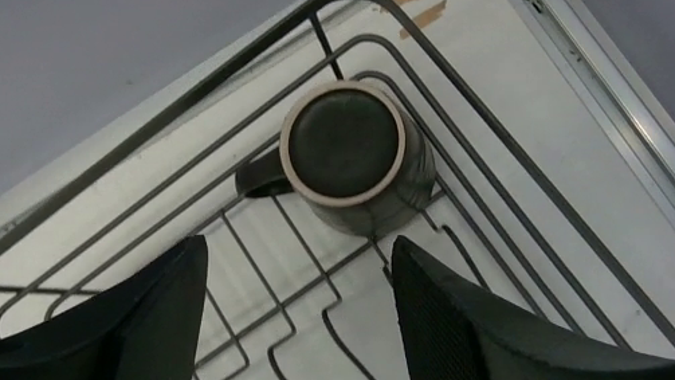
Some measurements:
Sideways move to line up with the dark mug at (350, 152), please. Right: 21 millimetres.
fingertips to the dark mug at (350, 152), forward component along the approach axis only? 54 millimetres.
